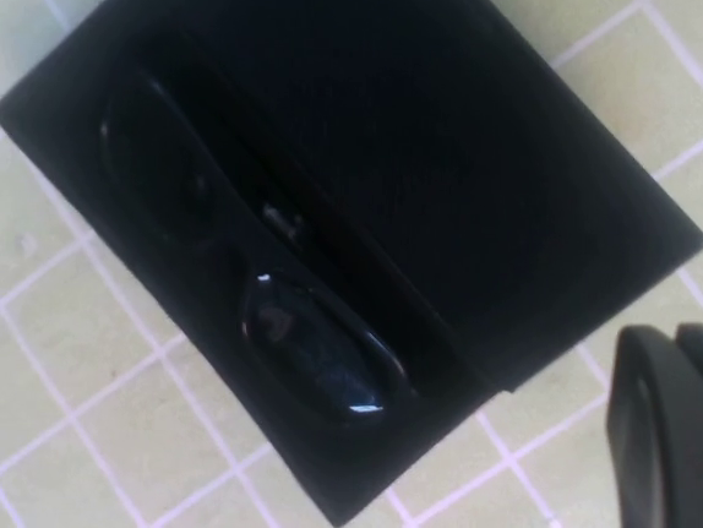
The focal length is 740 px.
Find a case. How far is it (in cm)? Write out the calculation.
Position in the image: (404, 148)
Opposite edges: (164, 307), (508, 22)
Apparent size = sqrt((508 - 164)**2 + (307 - 22)**2) = 447 px
True size ~ 13.0 cm
Depth = focal length * true size / apparent size = 740 * 13.0 / 447 = 21.5 cm
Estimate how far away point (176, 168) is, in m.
0.221
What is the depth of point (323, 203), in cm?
20.8
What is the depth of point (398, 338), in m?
0.212
